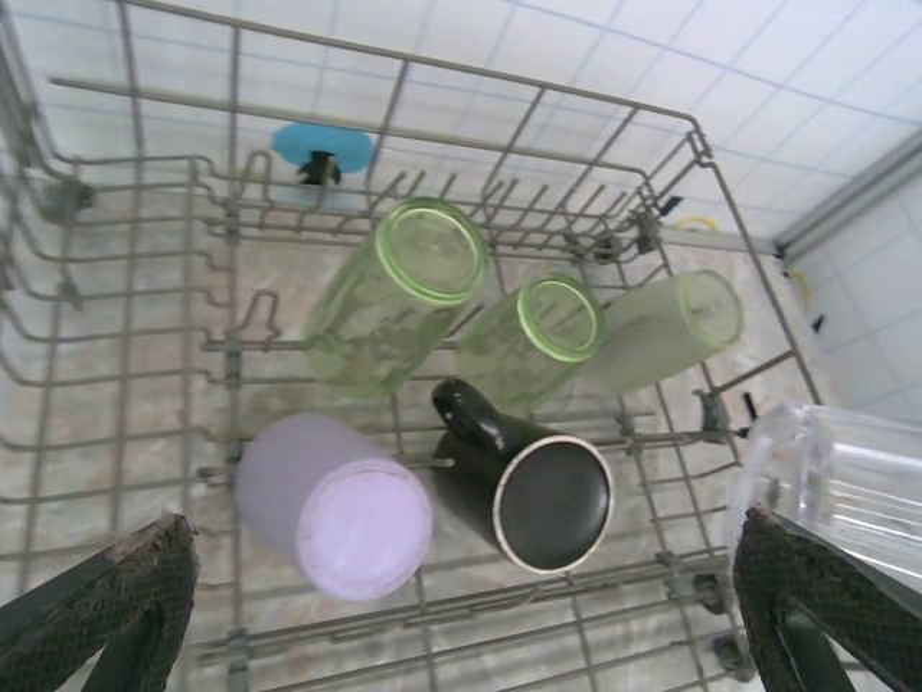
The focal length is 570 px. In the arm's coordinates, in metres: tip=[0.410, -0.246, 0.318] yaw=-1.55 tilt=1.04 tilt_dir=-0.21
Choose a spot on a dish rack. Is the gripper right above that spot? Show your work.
Dish rack: at (149, 323)
Going straight down, the gripper lands at: (282, 632)
Offset right in the picture ≈ -0.120 m
Offset up in the picture ≈ 0.194 m
Picture right, in the arm's axes = (cos(yaw), sin(yaw)) = (cos(-1.55), sin(-1.55)) = (0.021, -1.000)
Picture up, in the arm's axes = (-sin(yaw), cos(yaw)) = (1.000, 0.021)
Move = offset right × picture right + offset up × picture up = -0.120 × (0.021, -1.000) + 0.194 × (1.000, 0.021) = (0.191, 0.124) m
New position = tip + move = (0.410, -0.246) + (0.191, 0.124) = (0.601, -0.122) m
Distance to move = √(0.191² + 0.124²) = 0.228 m
Lined up (within 0.02 m)? 0.228 ≥ 0.02, so no
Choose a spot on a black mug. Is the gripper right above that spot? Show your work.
Black mug: at (526, 483)
Going straight down, the gripper lands at: (282, 632)
Offset right in the picture ≈ 0.109 m
Offset up in the picture ≈ 0.071 m
Picture right, in the arm's axes = (cos(yaw), sin(yaw)) = (cos(-1.55), sin(-1.55)) = (0.021, -1.000)
Picture up, in the arm's axes = (-sin(yaw), cos(yaw)) = (1.000, 0.021)
Move = offset right × picture right + offset up × picture up = 0.109 × (0.021, -1.000) + 0.071 × (1.000, 0.021) = (0.073, -0.108) m
New position = tip + move = (0.410, -0.246) + (0.073, -0.108) = (0.483, -0.354) m
Distance to move = √(0.073² + (-0.108)²) = 0.130 m
Lined up (within 0.02 m)? 0.130 ≥ 0.02, so no
